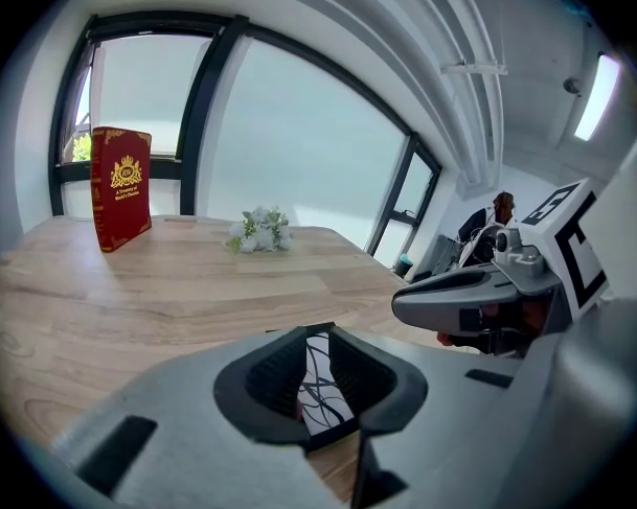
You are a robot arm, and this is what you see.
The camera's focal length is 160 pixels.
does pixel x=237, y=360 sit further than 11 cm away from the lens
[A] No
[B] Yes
[A] No
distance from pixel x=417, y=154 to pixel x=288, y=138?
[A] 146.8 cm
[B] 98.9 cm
[A] 146.8 cm
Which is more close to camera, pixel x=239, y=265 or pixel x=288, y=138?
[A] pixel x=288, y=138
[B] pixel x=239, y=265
[B] pixel x=239, y=265
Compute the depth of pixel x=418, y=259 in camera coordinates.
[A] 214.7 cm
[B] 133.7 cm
[A] 214.7 cm
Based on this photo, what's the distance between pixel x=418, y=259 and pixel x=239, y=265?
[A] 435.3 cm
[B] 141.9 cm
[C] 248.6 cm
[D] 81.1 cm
[C] 248.6 cm
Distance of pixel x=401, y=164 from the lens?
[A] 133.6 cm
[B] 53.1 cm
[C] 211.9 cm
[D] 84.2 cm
[A] 133.6 cm
